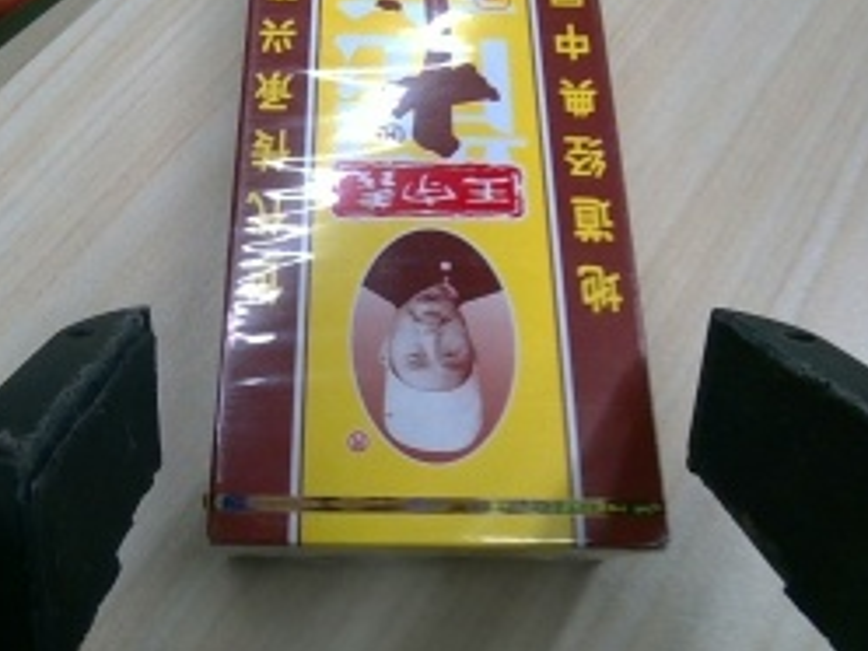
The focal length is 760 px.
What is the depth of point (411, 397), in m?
0.106
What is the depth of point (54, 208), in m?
0.140
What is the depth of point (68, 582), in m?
0.070
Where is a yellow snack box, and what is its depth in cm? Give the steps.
Pixel: (432, 222)
Edges: (232, 222), (628, 222)
Size in the image = 628 − 232 = 396 px
Actual size ≈ 6.1 cm
Distance from the camera = focal length × actual size / size in the image = 760 × 6.1 / 396 = 11.7 cm
